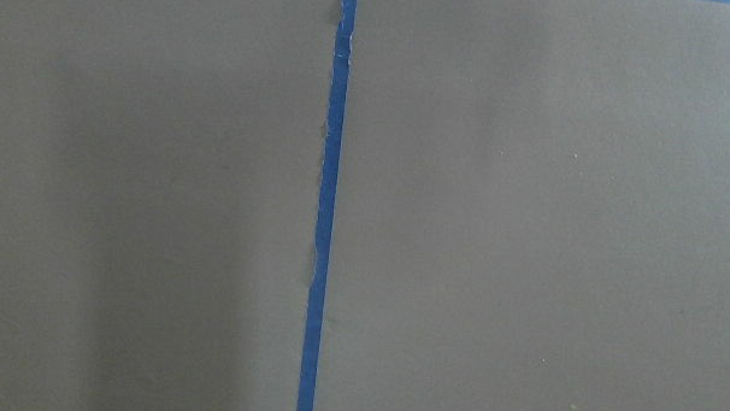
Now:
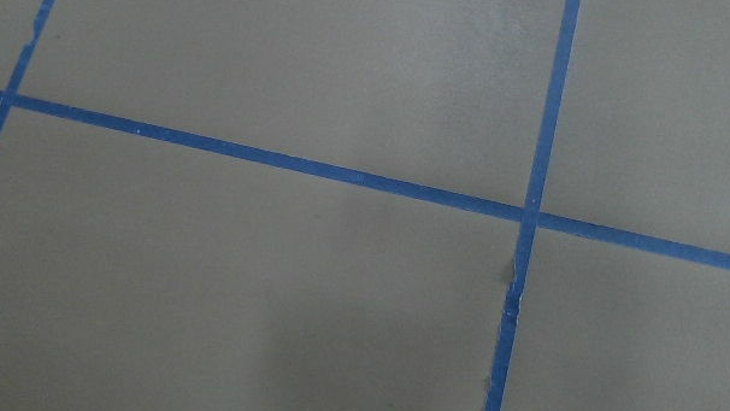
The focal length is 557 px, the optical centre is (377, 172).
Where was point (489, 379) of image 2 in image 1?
[326, 125]
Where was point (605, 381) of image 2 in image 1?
[442, 110]
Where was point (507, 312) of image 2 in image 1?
[338, 54]
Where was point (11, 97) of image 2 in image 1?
out of view
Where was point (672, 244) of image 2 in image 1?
out of view
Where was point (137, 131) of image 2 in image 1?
out of view
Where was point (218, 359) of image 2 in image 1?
[23, 149]
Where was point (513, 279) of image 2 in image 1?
[342, 17]
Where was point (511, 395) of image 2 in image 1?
[350, 138]
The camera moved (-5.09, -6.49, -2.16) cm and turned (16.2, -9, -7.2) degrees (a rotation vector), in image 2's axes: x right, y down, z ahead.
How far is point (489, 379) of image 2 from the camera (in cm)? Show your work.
Match in image 1: (326, 125)
Lens distortion: small
Without the rotation = (326, 125) rotated by (-16.2, 9, 7.2) degrees = (410, 283)
Parallax in y = 283 − 379 = -96 px
Pixels from centre = 283 − 172 = 111 px
Depth = (focal length × move down − pixels from centre × move ahead) ÷ parallax = (557 × (-6.49) − 111 × (-2.16)) ÷ (-96) = (-3614.93 − (-239.76)) ÷ (-96) = -3375.17 ÷ (-96) = 35.2 cm
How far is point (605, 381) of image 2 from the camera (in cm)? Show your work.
Match in image 1: (442, 110)
Lens distortion: small
Without the rotation = (442, 110) rotated by (-16.2, 9, 7.2) degrees = (532, 284)
Parallax in y = 284 − 381 = -97 px
Pixels from centre = 284 − 172 = 112 px
Depth = (focal length × move down − pixels from centre × move ahead) ÷ parallax = (557 × (-6.49) − 112 × (-2.16)) ÷ (-97) = (-3614.93 − (-241.92)) ÷ (-97) = -3373.01 ÷ (-97) = 34.8 cm
